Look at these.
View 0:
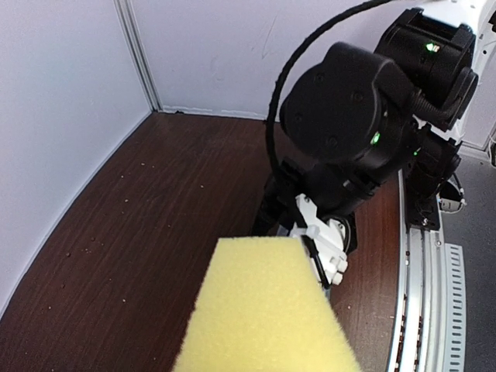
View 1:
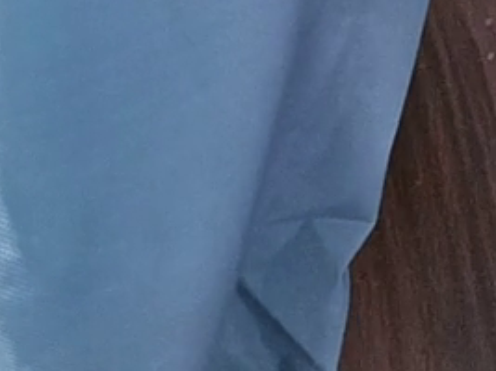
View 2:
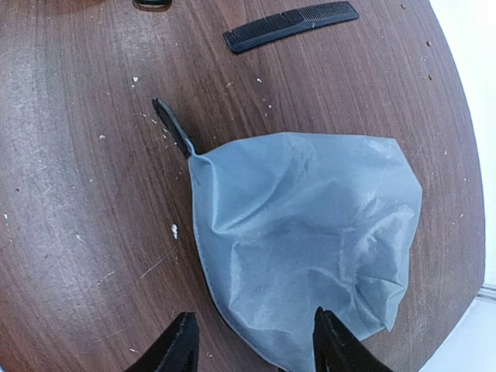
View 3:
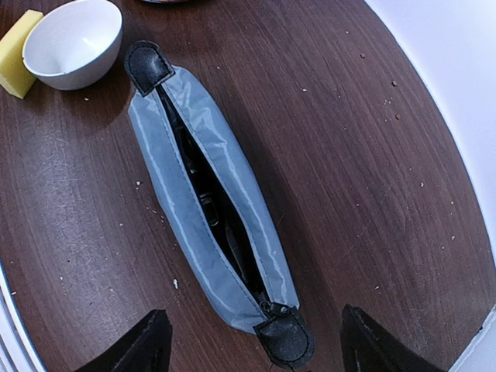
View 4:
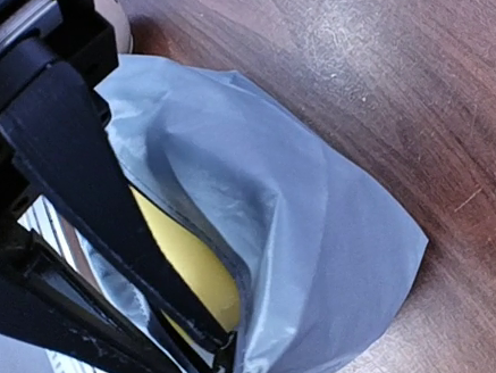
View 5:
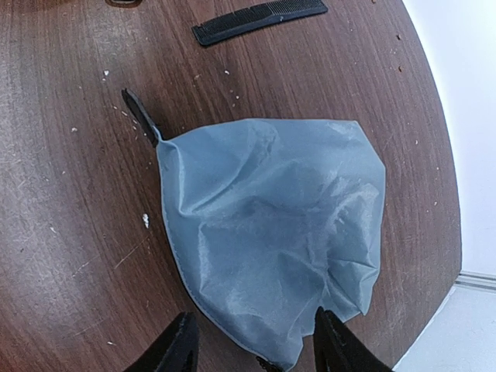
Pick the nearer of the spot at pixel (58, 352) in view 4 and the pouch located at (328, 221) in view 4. The spot at pixel (58, 352) in view 4
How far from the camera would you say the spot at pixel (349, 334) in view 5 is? 0.070 m
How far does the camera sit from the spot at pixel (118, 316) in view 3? 0.208 m
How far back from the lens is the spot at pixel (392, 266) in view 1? 0.210 m
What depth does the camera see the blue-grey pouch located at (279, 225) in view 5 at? 0.131 m
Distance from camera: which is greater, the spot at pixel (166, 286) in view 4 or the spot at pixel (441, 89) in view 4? The spot at pixel (441, 89) in view 4
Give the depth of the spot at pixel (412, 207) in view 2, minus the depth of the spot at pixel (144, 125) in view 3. -0.062 m
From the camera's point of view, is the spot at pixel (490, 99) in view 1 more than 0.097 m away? Yes
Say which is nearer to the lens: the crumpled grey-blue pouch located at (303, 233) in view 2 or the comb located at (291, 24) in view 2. The crumpled grey-blue pouch
